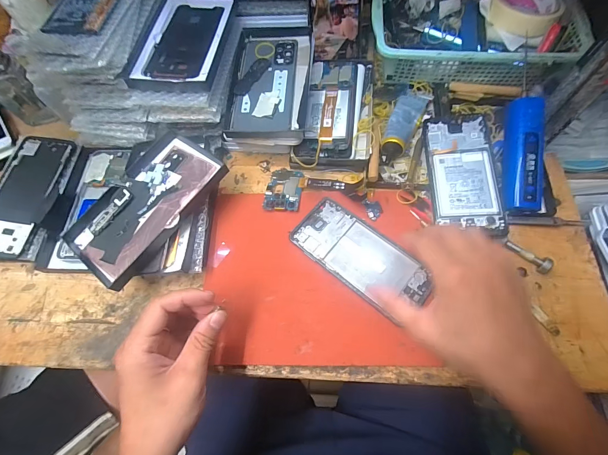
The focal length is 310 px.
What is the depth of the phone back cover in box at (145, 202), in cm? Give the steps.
Edges: (202, 147), (88, 269)
Real size across the line of sight ~ 18.8 cm
Size in pixels = sqrt((202 - 88)**2 + (269 - 147)**2) = 167 px
Distance = focal length * real size / size in pixels = 310 * 18.8 / 167 = 34.9 cm
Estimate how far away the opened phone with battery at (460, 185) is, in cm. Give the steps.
Edges: (476, 116), (492, 237)
Real size across the line of sight ~ 14.8 cm
Size in pixels = sqrt((492 - 476)**2 + (237 - 116)**2) = 122 px
Distance = focal length * real size / size in pixels = 310 * 14.8 / 122 = 37.6 cm
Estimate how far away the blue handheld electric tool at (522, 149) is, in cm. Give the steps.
Edges: (522, 95), (522, 215)
Real size across the line of sight ~ 14.0 cm
Size in pixels = 215 - 95 = 120 px
Distance = focal length * real size / size in pixels = 310 * 14.0 / 120 = 36.2 cm
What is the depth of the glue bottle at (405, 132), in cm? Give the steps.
Edges: (417, 92), (383, 164)
Real size across the line of sight ~ 10.9 cm
Size in pixels = sqrt((417 - 383)**2 + (164 - 92)**2) = 80 px
Distance = focal length * real size / size in pixels = 310 * 10.9 / 80 = 42.2 cm
